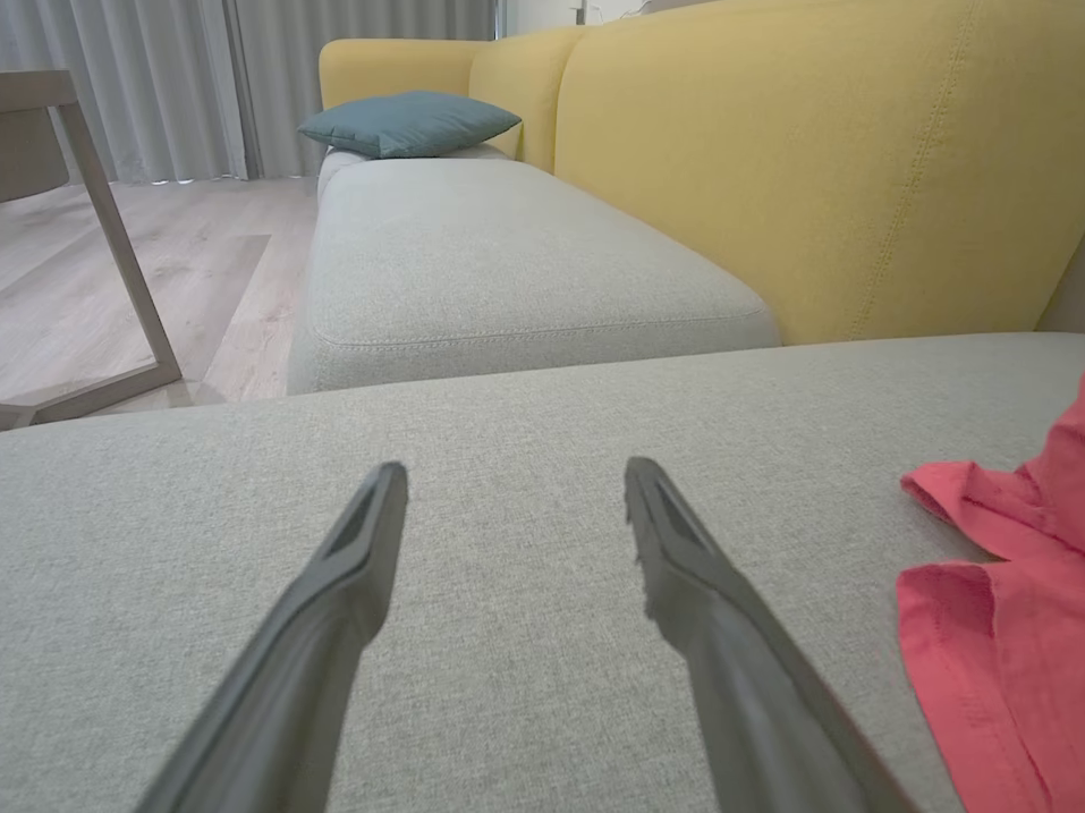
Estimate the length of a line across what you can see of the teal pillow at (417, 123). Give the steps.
Real span: about 65.2 cm
Edges: (299, 128), (519, 120)
Span in pixels = sqrt((519 - 299)^2 + (128 - 120)^2) = 220 px
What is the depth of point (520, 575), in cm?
23.0
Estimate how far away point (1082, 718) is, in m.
0.16
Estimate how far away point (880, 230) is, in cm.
57.3
